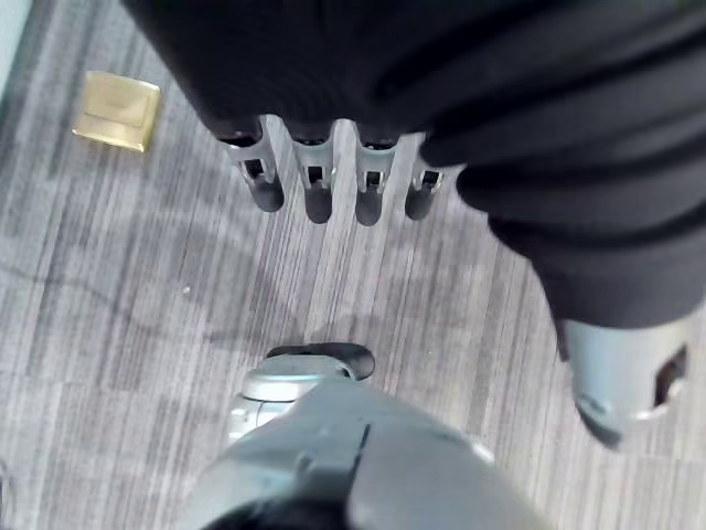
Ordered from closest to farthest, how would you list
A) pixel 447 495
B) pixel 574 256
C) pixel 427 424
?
pixel 574 256 < pixel 447 495 < pixel 427 424

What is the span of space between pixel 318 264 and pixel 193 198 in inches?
8.99

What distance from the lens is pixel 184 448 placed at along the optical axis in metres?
0.56

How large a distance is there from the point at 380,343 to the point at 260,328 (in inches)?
7.96

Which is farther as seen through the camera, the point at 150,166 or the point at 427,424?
the point at 150,166

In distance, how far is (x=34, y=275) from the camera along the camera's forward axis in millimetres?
533

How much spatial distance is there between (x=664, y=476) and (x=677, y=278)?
0.89 metres

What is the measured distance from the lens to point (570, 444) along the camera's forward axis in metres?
0.64

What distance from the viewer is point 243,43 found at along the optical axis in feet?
0.21

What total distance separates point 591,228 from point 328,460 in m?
0.12

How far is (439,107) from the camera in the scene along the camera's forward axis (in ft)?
0.20

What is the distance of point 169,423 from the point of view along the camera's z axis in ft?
1.83

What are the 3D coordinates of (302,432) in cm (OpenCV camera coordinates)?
(-2.8, 6.9, 16.2)

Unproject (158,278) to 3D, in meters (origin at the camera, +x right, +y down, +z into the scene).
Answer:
(-0.329, -0.010, 0.559)

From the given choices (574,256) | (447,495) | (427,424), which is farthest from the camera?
(427,424)

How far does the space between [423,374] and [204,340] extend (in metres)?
0.37

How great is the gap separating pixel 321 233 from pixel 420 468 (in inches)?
19.21

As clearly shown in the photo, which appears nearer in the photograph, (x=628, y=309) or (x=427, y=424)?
(x=628, y=309)

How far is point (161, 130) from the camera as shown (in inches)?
21.71

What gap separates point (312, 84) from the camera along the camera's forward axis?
73 millimetres

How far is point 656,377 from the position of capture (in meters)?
0.10

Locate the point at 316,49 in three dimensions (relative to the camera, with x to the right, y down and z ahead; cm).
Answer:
(-0.8, -4.3, 6.3)

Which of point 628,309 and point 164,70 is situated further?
point 164,70
